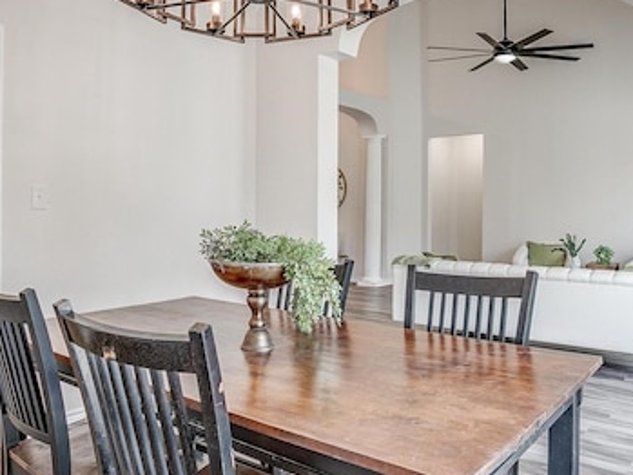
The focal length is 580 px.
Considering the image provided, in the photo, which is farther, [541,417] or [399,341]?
[399,341]

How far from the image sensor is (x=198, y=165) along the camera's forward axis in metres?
3.97

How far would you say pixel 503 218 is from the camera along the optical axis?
8623mm

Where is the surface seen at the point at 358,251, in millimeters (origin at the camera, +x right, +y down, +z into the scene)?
(680, 218, 9885)

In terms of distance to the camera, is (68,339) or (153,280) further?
(153,280)

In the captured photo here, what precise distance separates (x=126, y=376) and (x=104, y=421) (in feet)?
0.59

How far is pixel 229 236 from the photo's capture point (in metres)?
1.92

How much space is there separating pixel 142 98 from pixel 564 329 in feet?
11.5

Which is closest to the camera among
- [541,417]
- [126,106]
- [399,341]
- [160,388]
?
[160,388]

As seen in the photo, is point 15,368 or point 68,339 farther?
point 15,368

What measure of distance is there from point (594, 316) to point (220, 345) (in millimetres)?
3439

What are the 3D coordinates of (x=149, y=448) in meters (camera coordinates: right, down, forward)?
(-0.35, 0.44, 1.21)

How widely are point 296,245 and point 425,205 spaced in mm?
7828

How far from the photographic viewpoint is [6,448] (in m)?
1.87

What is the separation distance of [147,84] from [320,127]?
1.18m

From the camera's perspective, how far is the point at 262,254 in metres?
1.83

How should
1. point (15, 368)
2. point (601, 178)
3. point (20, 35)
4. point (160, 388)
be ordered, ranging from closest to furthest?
point (160, 388) → point (15, 368) → point (20, 35) → point (601, 178)

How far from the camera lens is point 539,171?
27.1 ft

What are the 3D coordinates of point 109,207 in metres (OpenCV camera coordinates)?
(-1.25, -0.18, 3.43)

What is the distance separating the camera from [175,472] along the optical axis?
1191 millimetres

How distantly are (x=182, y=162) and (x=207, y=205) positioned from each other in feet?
1.23

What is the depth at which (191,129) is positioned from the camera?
12.8 feet

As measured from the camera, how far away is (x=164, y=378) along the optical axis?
1177 mm
